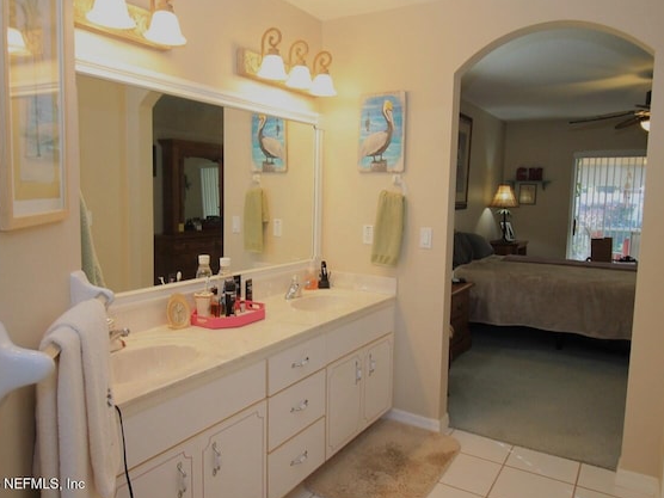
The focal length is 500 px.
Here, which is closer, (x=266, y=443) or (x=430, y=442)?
(x=266, y=443)

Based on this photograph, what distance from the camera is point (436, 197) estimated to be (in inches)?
114

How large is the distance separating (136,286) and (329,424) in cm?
114

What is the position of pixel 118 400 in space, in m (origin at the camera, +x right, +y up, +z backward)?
(-0.61, -0.43, -1.44)

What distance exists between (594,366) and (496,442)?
1.90 meters

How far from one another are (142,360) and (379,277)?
1593 mm

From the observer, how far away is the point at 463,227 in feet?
22.3

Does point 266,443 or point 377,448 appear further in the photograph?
point 377,448

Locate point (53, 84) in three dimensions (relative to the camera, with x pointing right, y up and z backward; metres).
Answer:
(-0.59, 0.35, -1.07)

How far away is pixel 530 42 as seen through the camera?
3.92 meters

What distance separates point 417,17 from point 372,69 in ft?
1.26

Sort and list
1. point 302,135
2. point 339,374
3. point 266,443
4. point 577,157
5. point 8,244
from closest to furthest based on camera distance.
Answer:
point 8,244, point 266,443, point 339,374, point 302,135, point 577,157

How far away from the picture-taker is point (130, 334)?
2.05 meters

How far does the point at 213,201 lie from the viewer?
2.52 m

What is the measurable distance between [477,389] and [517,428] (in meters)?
0.60

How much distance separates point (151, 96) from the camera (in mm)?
2138

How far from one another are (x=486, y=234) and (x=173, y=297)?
240 inches

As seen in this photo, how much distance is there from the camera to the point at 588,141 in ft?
24.9

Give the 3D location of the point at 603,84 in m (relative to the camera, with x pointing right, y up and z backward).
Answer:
(2.92, 1.77, -5.38)

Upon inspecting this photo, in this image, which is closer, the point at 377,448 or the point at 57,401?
the point at 57,401

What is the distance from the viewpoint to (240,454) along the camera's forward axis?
191cm

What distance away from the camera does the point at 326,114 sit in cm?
322

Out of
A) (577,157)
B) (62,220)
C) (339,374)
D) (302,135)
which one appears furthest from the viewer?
(577,157)
